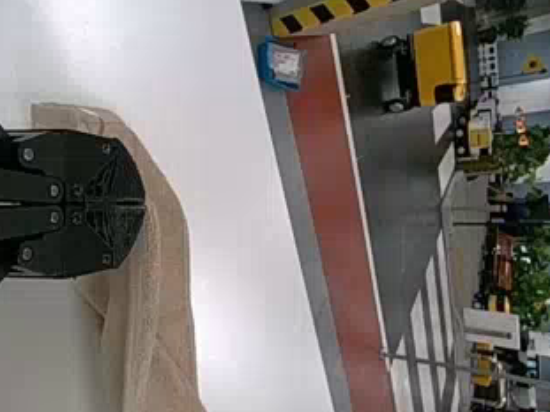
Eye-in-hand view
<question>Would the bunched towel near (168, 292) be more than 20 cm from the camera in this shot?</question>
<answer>yes</answer>
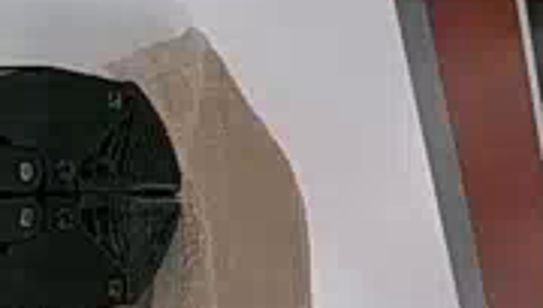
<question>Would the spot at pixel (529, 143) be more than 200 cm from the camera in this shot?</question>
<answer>yes</answer>
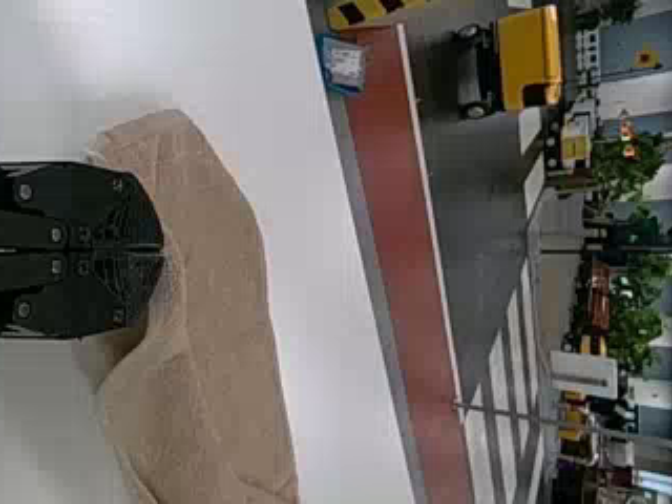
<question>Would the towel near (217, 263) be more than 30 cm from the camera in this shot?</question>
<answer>yes</answer>
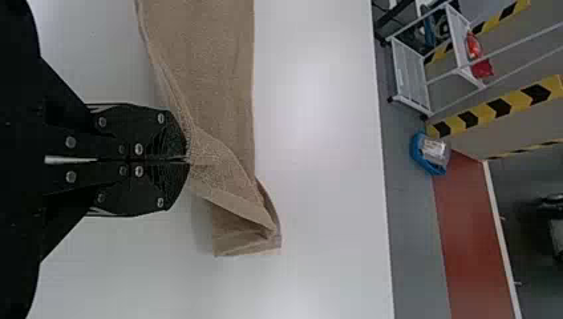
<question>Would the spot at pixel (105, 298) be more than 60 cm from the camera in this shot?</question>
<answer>no</answer>
